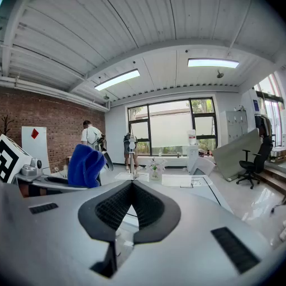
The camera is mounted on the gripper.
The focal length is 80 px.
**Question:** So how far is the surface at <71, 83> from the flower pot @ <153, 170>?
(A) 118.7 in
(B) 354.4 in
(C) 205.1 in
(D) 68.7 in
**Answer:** A

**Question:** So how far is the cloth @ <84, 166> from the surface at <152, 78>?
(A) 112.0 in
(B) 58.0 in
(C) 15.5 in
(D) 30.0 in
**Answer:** A

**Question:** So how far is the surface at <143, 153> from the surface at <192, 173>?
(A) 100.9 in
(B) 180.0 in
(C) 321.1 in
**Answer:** A

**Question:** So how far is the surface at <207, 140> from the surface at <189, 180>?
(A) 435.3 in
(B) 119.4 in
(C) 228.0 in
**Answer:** B

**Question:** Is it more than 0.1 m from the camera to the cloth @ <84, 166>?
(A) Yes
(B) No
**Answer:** A

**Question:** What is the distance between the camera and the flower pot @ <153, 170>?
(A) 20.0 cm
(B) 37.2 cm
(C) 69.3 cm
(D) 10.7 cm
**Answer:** C

